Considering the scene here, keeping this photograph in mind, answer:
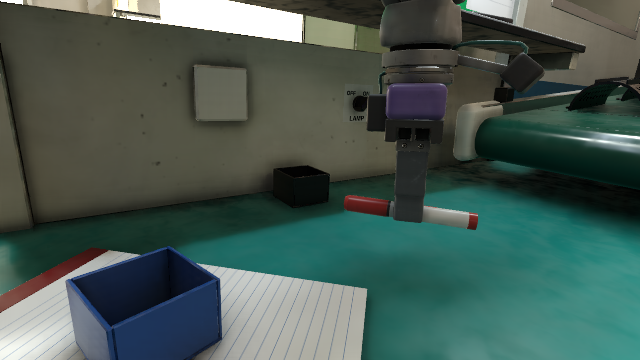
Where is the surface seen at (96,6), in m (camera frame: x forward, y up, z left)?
(4.972, 2.578, 3.321)

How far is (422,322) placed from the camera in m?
0.28

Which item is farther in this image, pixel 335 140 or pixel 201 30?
pixel 335 140

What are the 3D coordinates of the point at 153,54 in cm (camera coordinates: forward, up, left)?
(45.3, 17.0, 22.6)

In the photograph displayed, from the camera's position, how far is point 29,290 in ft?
0.93

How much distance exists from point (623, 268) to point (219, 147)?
1.833ft

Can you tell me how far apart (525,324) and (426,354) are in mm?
104

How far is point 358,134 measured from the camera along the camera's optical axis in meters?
0.69

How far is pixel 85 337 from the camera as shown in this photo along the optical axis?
0.21 metres

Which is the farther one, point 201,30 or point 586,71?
point 586,71

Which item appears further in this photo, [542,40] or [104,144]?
[542,40]

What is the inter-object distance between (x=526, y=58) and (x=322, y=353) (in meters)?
0.28

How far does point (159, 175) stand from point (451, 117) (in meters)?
0.70

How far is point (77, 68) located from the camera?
412mm

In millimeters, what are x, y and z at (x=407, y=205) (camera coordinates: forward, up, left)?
(334, -25, -87)

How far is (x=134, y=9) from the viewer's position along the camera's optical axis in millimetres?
3512

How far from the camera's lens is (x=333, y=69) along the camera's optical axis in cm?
62.1

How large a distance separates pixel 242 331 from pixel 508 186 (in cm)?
67.6

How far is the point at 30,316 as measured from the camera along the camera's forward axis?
0.26 m

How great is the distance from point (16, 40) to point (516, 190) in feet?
2.75

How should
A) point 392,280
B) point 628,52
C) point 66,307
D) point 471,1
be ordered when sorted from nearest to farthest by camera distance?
1. point 66,307
2. point 392,280
3. point 471,1
4. point 628,52

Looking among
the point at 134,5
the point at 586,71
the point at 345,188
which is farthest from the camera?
the point at 134,5

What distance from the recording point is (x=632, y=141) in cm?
49.4
